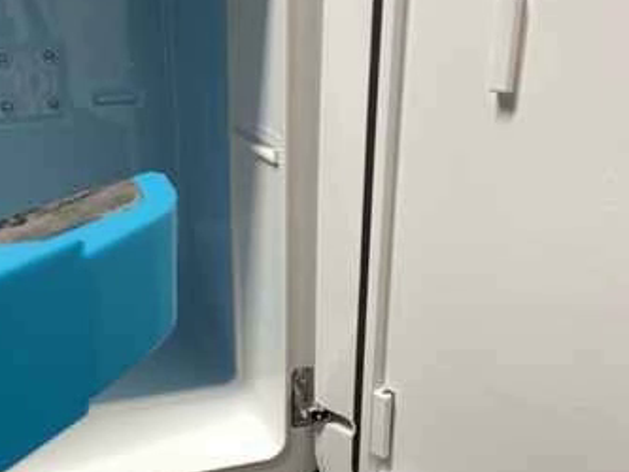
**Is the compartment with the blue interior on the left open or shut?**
It's open.

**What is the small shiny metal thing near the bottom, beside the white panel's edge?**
It looks like a metal hinge or latch fitting.

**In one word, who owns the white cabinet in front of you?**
Unknown.

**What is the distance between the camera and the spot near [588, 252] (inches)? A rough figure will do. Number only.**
12

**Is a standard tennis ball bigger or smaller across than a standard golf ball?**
A standard tennis ball is bigger across than a standard golf ball.

